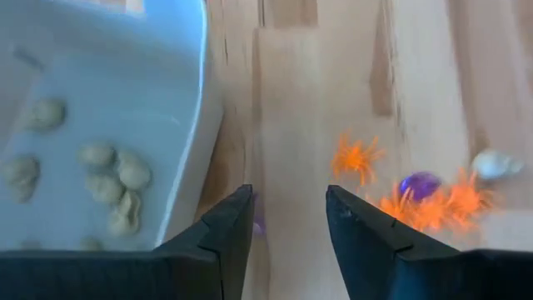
Pushing the lone orange spider from its right side in the image, would it travel toward the edge or the middle of the photo?
the middle
Would a gripper starting at the left edge of the image have more or less risk of hitting the pale grey plastic tray seen at (100, 100) than one at the right edge?
more
If one arm comes in from the left edge of the photo and another from the right, which arm is farther from the lone orange spider, right or left?
left
